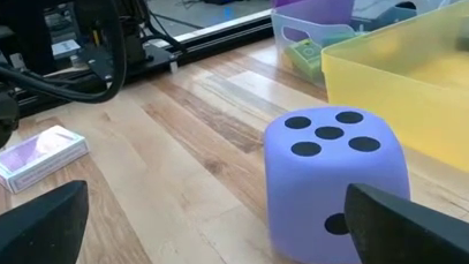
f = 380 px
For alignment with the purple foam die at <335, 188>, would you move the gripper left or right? right
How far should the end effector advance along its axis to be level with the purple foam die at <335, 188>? 0.087 m
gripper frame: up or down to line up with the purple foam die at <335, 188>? down
